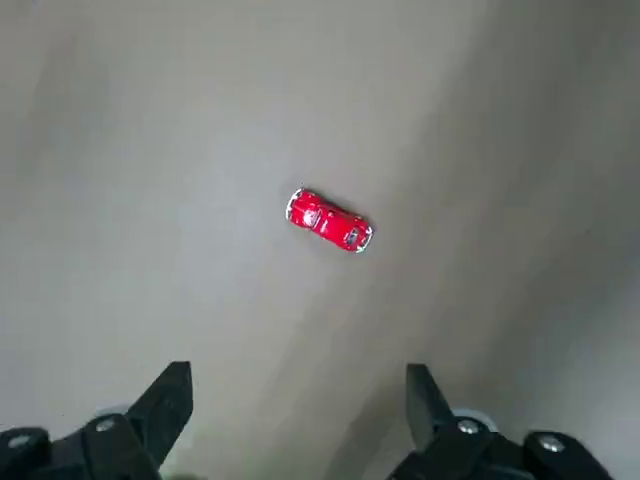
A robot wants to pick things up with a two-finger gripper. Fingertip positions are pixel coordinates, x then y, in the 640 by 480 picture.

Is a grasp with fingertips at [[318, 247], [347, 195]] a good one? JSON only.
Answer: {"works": true}

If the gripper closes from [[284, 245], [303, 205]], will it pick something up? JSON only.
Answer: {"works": false, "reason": "finger_hits_object"}

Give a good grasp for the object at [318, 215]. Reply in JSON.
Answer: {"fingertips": [[319, 241], [340, 200]]}

